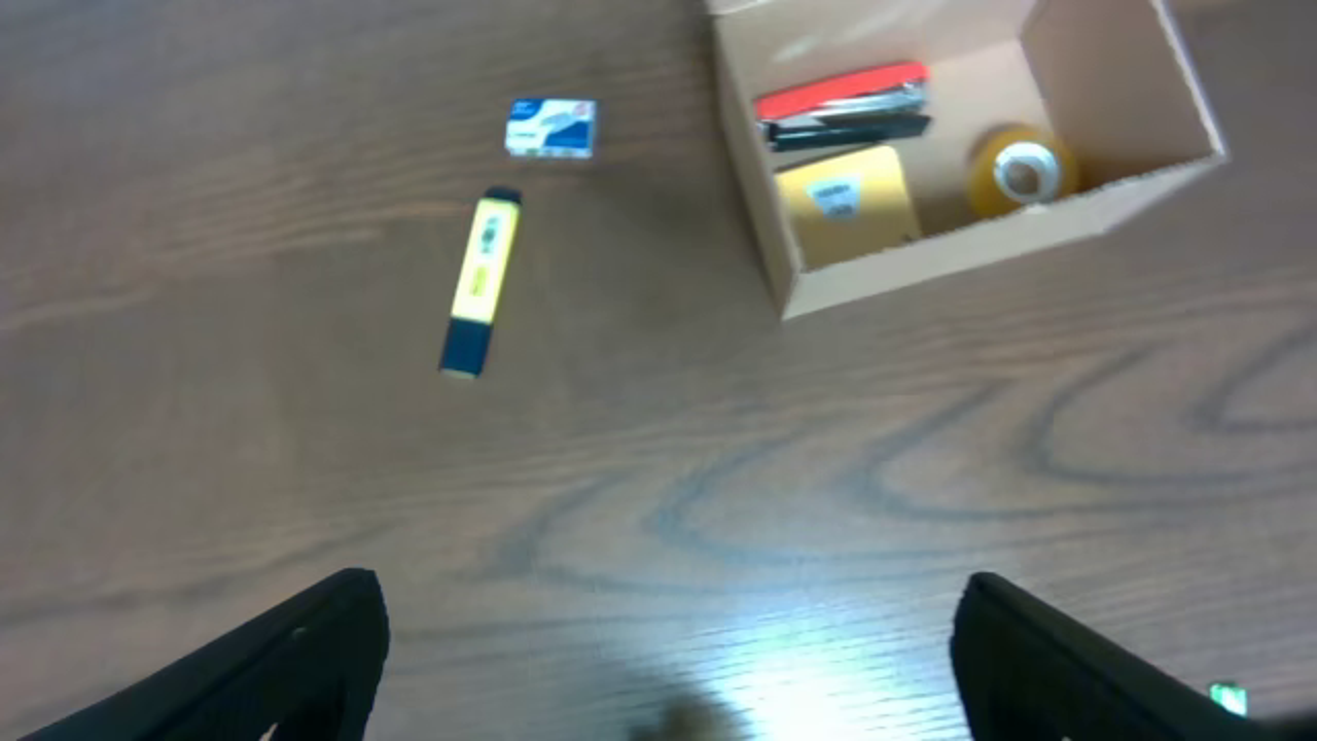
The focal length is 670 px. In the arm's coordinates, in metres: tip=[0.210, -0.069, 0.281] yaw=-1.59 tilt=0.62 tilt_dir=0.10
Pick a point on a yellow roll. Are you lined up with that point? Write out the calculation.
Yellow roll: at (1025, 167)
Spot straight below the gripper: (703, 508)
Gap right in the image ≈ 0.182 m
Gap up in the image ≈ 0.192 m
Image right, in the arm's axes = (cos(yaw), sin(yaw)) = (cos(-1.59), sin(-1.59)) = (-0.019, -1.000)
Image up, in the arm's axes = (-sin(yaw), cos(yaw)) = (1.000, -0.019)
Move = gap right × image right + gap up × image up = 0.182 × (-0.019, -1.000) + 0.192 × (1.000, -0.019) = (0.189, -0.186) m
Target = tip + move = (0.210, -0.069) + (0.189, -0.186) = (0.399, -0.255) m
Length of the move = √(0.189² + (-0.186)²) = 0.265 m
Lined up (within 0.02 m)? 0.265 ≥ 0.02, so no
